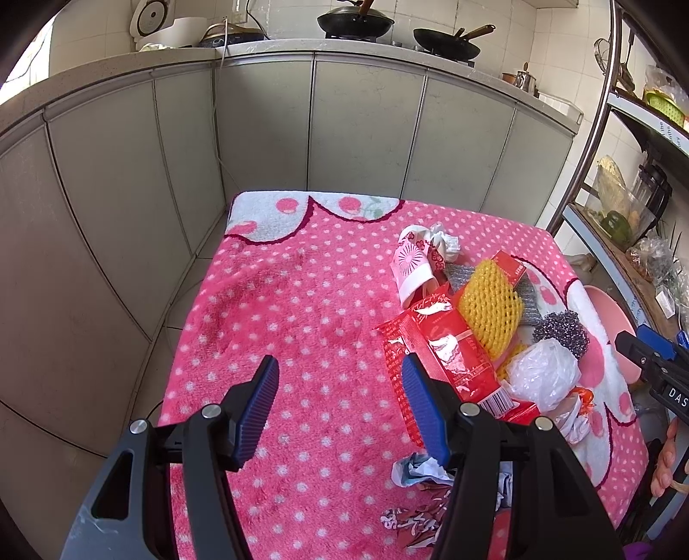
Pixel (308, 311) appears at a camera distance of 0.229 m.
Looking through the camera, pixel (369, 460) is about 0.151 m away.
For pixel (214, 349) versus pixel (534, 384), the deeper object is pixel (214, 349).
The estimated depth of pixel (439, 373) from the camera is 0.153 m.
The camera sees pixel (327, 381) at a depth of 0.188 m.
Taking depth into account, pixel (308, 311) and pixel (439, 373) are 0.123 m apart.
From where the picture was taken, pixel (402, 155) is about 0.927 m away.
